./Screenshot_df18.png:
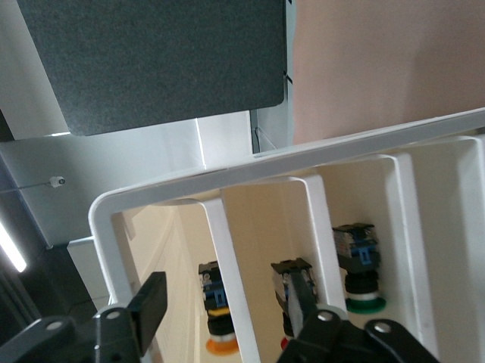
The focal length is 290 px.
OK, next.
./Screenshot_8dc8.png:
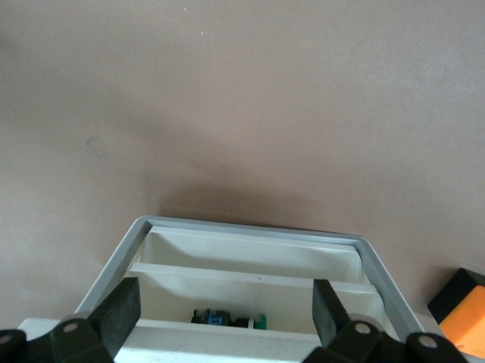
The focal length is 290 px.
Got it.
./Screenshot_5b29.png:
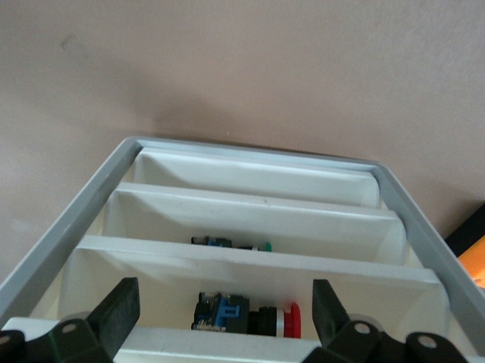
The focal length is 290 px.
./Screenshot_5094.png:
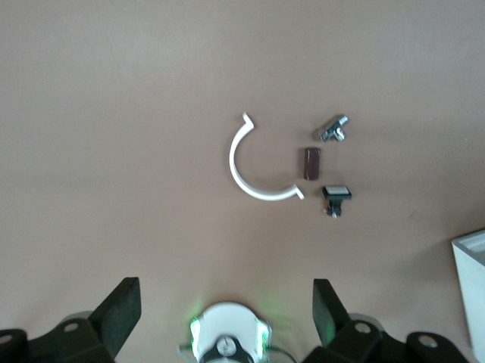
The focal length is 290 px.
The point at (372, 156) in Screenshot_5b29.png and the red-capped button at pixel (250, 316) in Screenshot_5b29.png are 8.5 inches apart.
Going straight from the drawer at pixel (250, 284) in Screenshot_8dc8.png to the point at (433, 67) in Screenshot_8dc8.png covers 10.9 inches.
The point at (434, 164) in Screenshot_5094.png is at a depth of 22.9 inches.
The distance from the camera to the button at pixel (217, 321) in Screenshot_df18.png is 10.0 inches.
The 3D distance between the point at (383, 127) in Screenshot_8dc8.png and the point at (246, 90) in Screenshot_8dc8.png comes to 5.9 inches.
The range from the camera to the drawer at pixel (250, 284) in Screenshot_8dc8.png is 11.4 inches.
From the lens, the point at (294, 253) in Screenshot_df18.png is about 10.7 inches away.
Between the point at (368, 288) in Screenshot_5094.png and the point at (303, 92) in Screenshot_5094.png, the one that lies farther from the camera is the point at (368, 288) in Screenshot_5094.png.
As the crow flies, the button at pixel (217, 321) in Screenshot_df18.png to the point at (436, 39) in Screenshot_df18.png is 12.6 inches.
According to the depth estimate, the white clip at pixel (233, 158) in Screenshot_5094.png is 22.8 inches from the camera.
